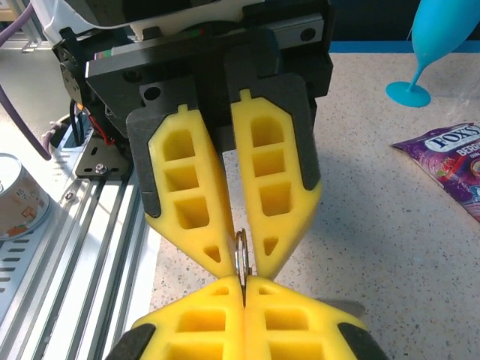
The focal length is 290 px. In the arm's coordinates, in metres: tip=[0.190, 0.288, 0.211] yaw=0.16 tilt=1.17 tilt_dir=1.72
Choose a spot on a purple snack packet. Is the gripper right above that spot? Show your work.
Purple snack packet: pixel (447, 151)
Spot straight below the gripper: below the picture
Gap right in the picture ≈ 0.271 m
Gap up in the picture ≈ 0.245 m
Picture right, in the arm's axes = (cos(yaw), sin(yaw)) = (cos(0.16), sin(0.16)) = (0.987, 0.159)
Picture up, in the arm's axes = (-sin(yaw), cos(yaw)) = (-0.159, 0.987)
Move = gap right · picture right + gap up · picture up = 0.271 · (0.987, 0.159) + 0.245 · (-0.159, 0.987) = (0.229, 0.285) m
Target = tip + move = (0.190, 0.288) + (0.229, 0.285) = (0.419, 0.573) m
Length of the move = √(0.229² + 0.285²) = 0.366 m
Lined up (within 0.02 m)? 0.366 ≥ 0.02, so no
